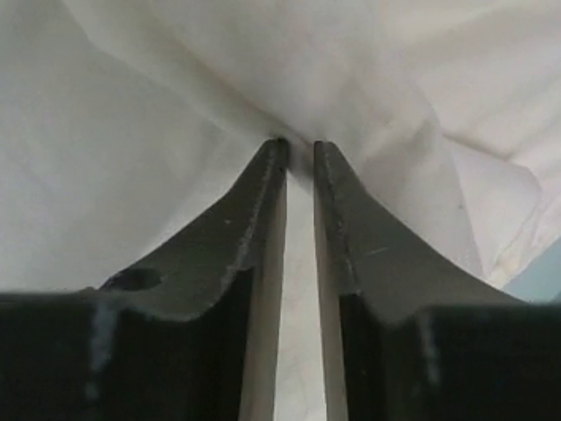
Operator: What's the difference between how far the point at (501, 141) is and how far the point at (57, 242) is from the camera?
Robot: My estimate is 43 millimeters.
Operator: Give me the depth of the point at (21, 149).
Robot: Its depth is about 150 millimeters.
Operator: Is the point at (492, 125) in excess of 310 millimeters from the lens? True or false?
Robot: False.
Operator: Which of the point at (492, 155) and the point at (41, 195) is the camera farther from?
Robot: The point at (492, 155) is deeper.
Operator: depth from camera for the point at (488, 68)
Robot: The camera is 190 millimeters from the point at (488, 68).
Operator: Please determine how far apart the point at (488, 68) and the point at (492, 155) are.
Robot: Close to 31 millimeters.
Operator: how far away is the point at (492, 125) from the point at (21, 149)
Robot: 141 millimeters or so.
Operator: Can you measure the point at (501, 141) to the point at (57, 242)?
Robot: Somewhere around 142 millimeters.
